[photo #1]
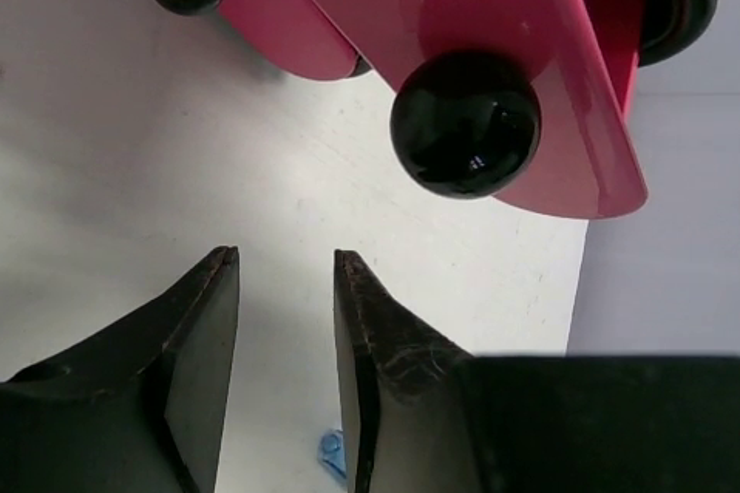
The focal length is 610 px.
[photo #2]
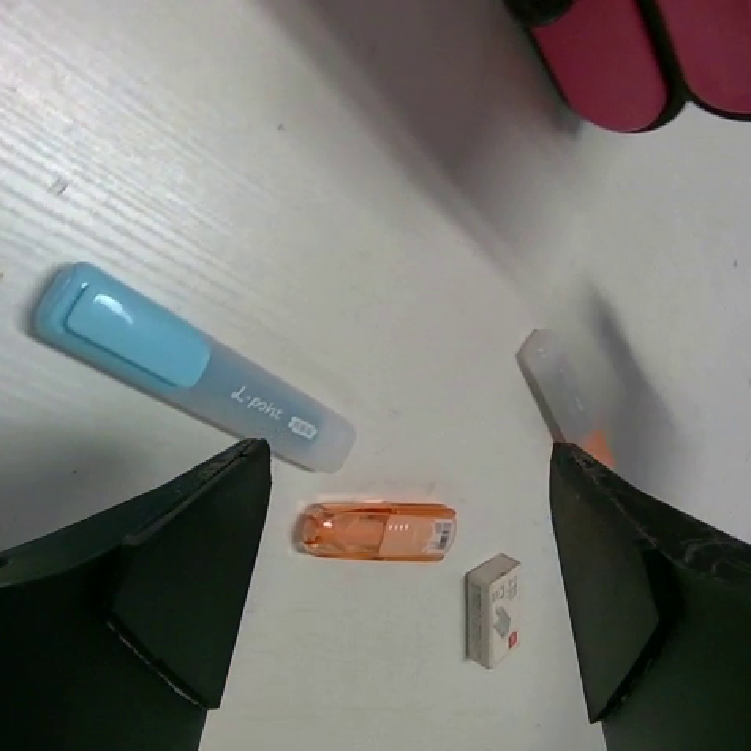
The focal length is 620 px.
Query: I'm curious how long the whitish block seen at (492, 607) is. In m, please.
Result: 0.061 meters.
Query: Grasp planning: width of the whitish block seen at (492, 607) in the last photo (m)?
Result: 0.030 meters.
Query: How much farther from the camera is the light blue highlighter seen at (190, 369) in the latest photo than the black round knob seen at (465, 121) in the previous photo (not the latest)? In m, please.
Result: 0.075 meters.
